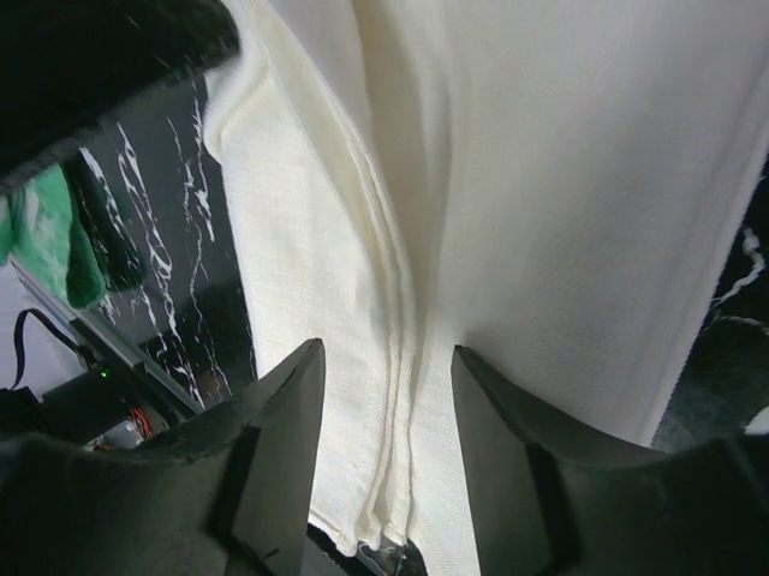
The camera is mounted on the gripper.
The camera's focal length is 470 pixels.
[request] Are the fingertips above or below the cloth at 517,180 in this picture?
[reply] below
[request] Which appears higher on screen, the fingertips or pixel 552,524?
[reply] the fingertips
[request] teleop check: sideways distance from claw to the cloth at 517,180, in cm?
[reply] right: 3.3 cm
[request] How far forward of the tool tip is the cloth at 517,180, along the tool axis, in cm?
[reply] approximately 1.5 cm
